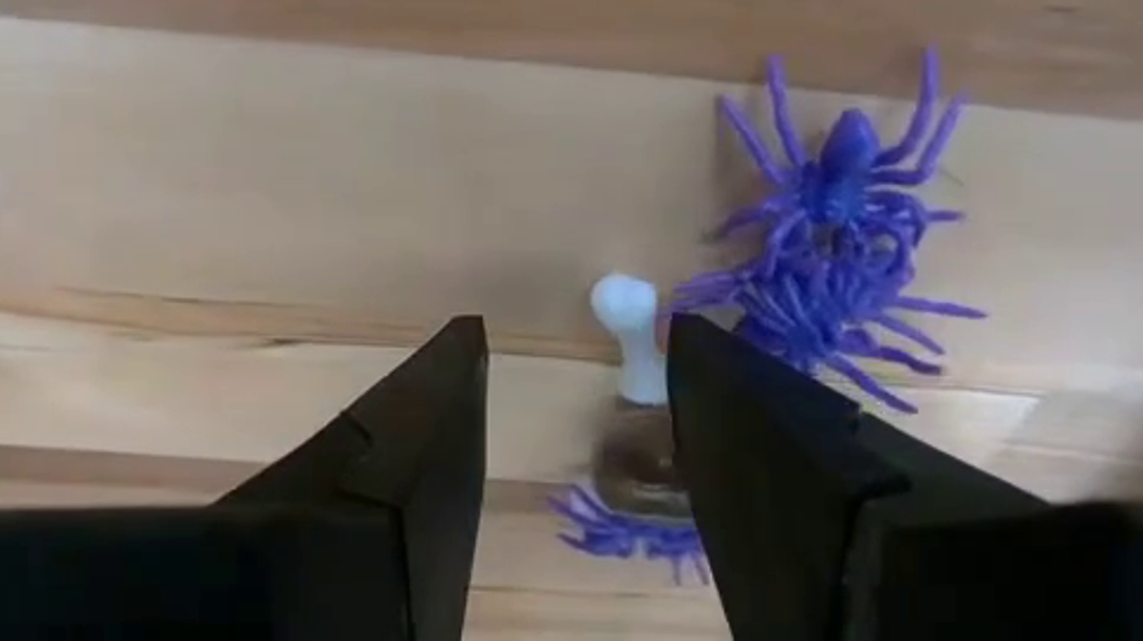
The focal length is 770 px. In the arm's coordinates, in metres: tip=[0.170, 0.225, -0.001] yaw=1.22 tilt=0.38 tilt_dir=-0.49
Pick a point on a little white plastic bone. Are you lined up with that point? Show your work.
Little white plastic bone: pixel (625, 299)
Where the gripper would land: (589, 311)
Gap right in the image ≈ 0.005 m
Gap up in the image ≈ 0.003 m
Image right, in the arm's axes = (cos(yaw), sin(yaw)) = (cos(1.22), sin(1.22)) = (0.344, 0.939)
Image up, in the arm's axes = (-sin(yaw), cos(yaw)) = (-0.939, 0.344)
Move = gap right × image right + gap up × image up = 0.005 × (0.344, 0.939) + 0.003 × (-0.939, 0.344) = (-0.001, 0.006) m
Goal = tip + move = (0.170, 0.225) + (-0.001, 0.006) = (0.169, 0.231) m
Length of the move = √((-0.001)² + 0.006²) = 0.006 m
Lined up (within 0.02 m)? 0.006 < 0.02, so yes
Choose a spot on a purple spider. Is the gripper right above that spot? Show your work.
Purple spider: pixel (829, 204)
Where the gripper would land: (589, 311)
Gap right in the image ≈ 0.029 m
Gap up in the image ≈ 0.023 m
Image right, in the arm's axes = (cos(yaw), sin(yaw)) = (cos(1.22), sin(1.22)) = (0.344, 0.939)
Image up, in the arm's axes = (-sin(yaw), cos(yaw)) = (-0.939, 0.344)
Move = gap right × image right + gap up × image up = 0.029 × (0.344, 0.939) + 0.023 × (-0.939, 0.344) = (-0.012, 0.035) m
Goal = tip + move = (0.170, 0.225) + (-0.012, 0.035) = (0.158, 0.260) m
Length of the move = √((-0.012)² + 0.035²) = 0.037 m
Lined up (within 0.02 m)? 0.037 ≥ 0.02, so no
